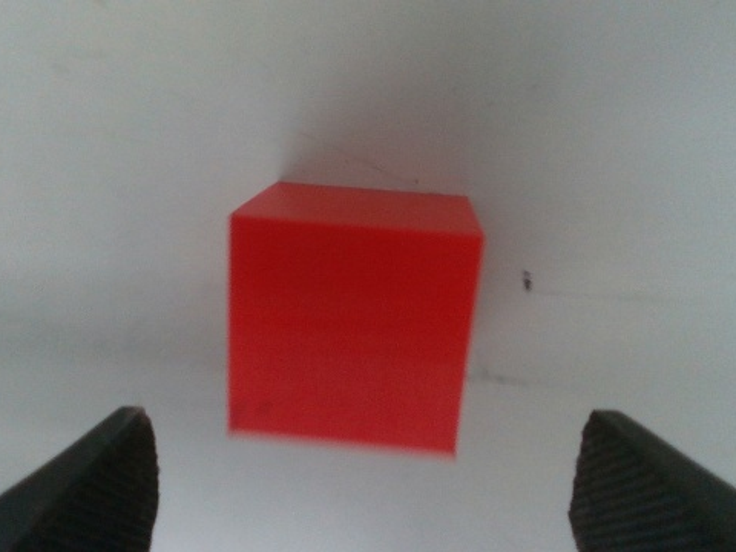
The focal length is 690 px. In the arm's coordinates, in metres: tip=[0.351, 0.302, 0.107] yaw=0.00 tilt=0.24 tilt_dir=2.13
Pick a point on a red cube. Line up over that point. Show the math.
Red cube: pixel (351, 319)
Where the gripper would land: (368, 420)
Error right in the picture ≈ -0.004 m
Error up in the picture ≈ 0.021 m
Picture right, in the arm's axes = (cos(yaw), sin(yaw)) = (cos(0.00), sin(0.00)) = (1.000, 0.000)
Picture up, in the arm's axes = (-sin(yaw), cos(yaw)) = (0.000, 1.000)
Move = error right × picture right + error up × picture up = -0.004 × (1.000, 0.000) + 0.021 × (0.000, 1.000) = (-0.004, 0.021) m
Goal = tip + move = (0.351, 0.302) + (-0.004, 0.021) = (0.347, 0.323) m
Length of the move = √((-0.004)² + 0.021²) = 0.021 m
Lined up already (within 0.02 m)? 0.021 ≥ 0.02, so no
